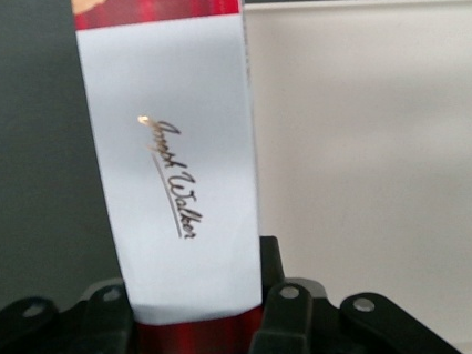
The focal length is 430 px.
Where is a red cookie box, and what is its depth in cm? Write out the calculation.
Location: (167, 119)
Endpoints: (99, 166), (254, 143)
Span in pixels = sqrt((254 - 99)**2 + (166 - 143)**2) = 157 px
Real span ~ 3.4 cm
Depth = focal length * real span / span in pixels = 430 * 3.4 / 157 = 9.3 cm
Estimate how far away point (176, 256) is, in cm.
9.8
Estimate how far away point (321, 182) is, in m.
0.287
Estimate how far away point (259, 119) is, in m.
0.276
